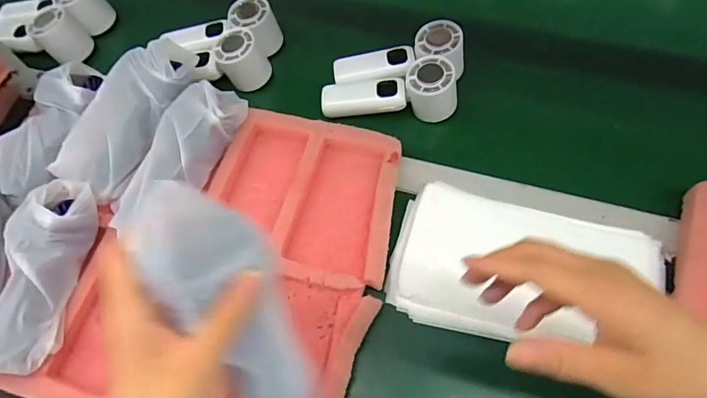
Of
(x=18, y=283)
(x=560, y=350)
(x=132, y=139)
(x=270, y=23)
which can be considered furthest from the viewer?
(x=270, y=23)

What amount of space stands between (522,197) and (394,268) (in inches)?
6.31

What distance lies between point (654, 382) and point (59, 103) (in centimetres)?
56.9

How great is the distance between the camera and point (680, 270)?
0.428 meters

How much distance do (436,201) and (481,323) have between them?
126 mm

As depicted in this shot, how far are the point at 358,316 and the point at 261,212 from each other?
0.485 feet

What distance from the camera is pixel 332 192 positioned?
0.480 metres

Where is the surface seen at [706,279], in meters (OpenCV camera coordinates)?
(0.316, 0.072, 0.405)

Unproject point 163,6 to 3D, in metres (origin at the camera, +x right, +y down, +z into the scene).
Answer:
(-0.273, -0.277, 0.652)

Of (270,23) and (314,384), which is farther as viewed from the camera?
(270,23)

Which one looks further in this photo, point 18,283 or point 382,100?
point 382,100

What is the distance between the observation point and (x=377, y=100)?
1.704ft

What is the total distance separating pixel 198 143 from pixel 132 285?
231 millimetres

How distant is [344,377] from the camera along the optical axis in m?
0.395

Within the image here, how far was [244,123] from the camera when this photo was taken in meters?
0.501

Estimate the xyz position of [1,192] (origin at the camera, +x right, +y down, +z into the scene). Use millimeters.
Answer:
(-346, -7, 445)

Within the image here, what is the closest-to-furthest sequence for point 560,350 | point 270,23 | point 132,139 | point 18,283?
point 560,350
point 18,283
point 132,139
point 270,23

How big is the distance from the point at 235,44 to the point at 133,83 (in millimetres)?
120

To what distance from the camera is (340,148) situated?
19.37 inches

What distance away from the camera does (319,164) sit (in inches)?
19.31

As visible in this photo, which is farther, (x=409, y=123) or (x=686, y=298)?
(x=409, y=123)

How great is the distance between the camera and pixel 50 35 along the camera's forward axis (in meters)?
0.555

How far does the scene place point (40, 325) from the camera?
40.3 cm
